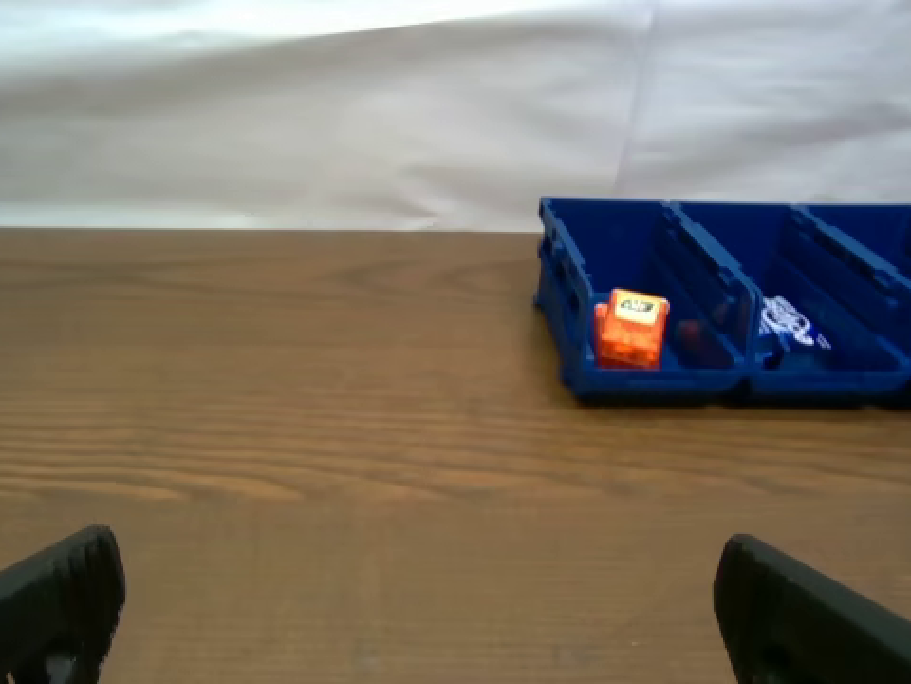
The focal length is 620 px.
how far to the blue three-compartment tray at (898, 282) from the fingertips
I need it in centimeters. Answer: 40.1
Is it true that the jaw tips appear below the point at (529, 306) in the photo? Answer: yes
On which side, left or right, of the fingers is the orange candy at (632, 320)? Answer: right
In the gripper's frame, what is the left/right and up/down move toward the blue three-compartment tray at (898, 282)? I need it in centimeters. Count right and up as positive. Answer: (27.4, -5.5)
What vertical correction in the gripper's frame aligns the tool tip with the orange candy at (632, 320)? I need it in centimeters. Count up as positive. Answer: -8.7
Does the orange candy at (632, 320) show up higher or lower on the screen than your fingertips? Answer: higher
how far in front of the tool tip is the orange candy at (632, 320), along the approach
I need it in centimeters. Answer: 29.3
